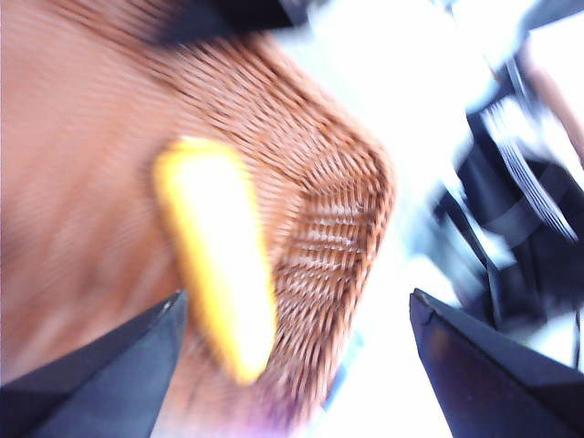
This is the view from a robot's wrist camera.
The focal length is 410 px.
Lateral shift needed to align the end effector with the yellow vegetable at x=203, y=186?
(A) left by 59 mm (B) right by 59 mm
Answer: A
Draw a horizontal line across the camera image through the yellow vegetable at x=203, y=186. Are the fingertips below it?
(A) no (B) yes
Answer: B
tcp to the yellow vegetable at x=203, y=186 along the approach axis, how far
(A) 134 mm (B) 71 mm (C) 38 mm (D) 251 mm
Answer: A
